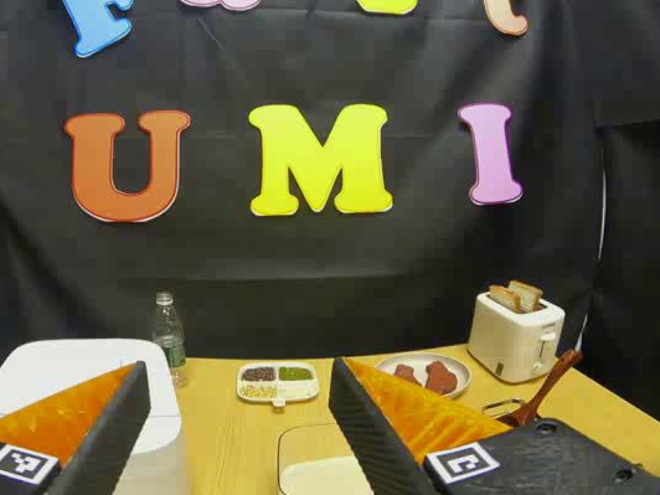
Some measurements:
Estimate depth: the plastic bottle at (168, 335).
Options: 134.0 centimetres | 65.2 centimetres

65.2 centimetres

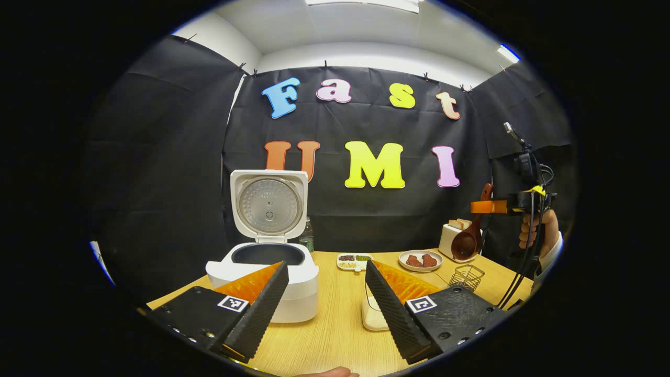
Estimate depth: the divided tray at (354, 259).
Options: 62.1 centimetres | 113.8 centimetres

62.1 centimetres

